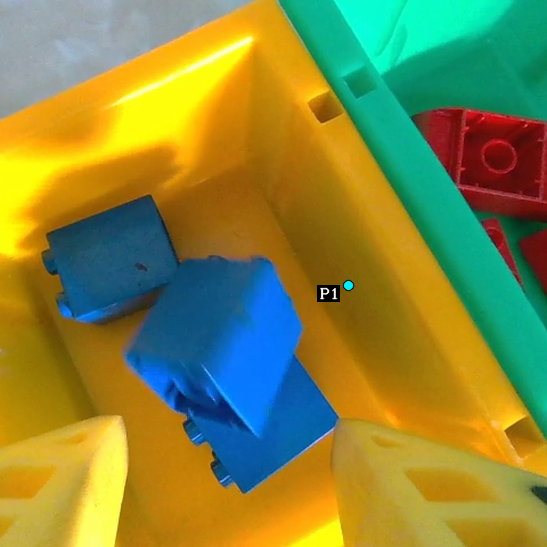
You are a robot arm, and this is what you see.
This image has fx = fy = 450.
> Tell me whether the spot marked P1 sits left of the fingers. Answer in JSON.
{"value": false}
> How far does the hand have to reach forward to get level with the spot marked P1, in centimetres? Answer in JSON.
{"value_cm": 5.8}
